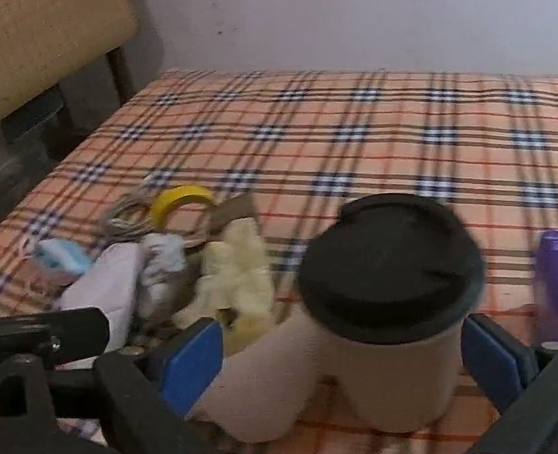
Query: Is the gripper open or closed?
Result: The gripper is open, with its two fingers spread apart.
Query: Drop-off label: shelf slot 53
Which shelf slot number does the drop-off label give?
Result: The label gives shelf slot 53.
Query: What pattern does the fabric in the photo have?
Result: It has a plaid pattern of crossing dark and reddish lines on a peach background.
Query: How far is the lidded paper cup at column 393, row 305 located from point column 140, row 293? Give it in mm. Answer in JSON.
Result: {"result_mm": 229}
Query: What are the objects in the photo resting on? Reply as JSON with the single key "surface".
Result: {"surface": "checked cloth"}
